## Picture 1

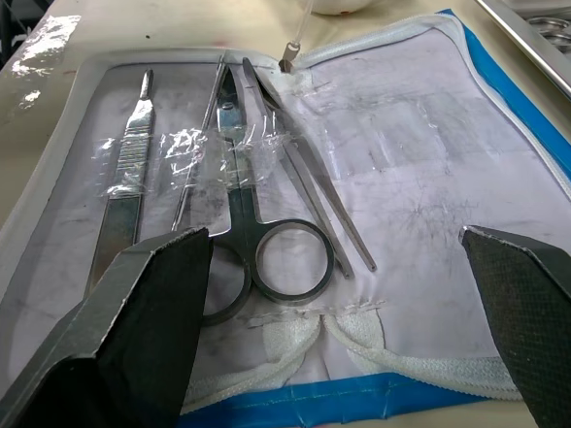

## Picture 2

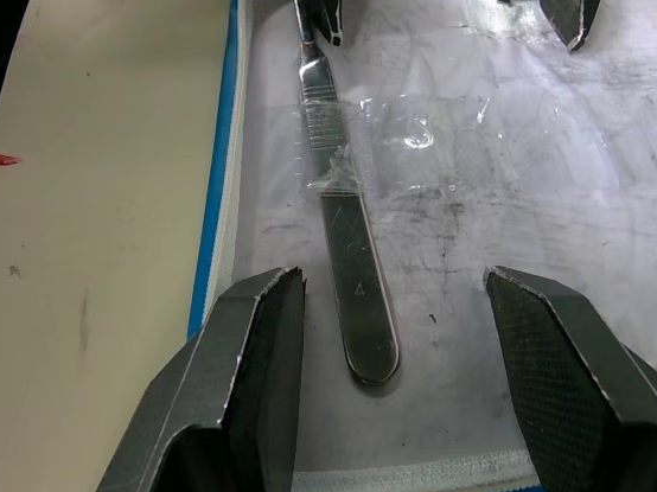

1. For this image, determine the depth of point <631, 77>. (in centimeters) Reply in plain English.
Somewhere near 13.0cm.
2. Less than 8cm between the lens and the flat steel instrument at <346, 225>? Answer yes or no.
No.
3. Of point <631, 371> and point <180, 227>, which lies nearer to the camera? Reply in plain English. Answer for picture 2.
That would be point <631, 371>.
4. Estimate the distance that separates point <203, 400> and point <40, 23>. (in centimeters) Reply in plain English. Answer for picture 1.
24.5cm
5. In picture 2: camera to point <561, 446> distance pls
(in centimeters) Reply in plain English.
Maybe 6.5cm.
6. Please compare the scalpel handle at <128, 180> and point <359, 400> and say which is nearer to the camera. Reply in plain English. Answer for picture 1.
It's point <359, 400>.
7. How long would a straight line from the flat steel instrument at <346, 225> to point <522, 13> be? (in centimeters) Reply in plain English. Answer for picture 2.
Straight line: 9.9cm.
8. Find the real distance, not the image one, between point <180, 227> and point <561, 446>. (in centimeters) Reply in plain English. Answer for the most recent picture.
Looks like 8.5cm.
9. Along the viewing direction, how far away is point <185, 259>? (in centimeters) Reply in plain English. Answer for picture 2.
About 10.1cm.
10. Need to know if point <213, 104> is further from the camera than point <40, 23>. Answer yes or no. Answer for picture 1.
No.
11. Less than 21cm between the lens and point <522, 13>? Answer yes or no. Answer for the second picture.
Yes.
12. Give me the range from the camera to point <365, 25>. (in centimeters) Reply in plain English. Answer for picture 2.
Estimated at 14.1cm.
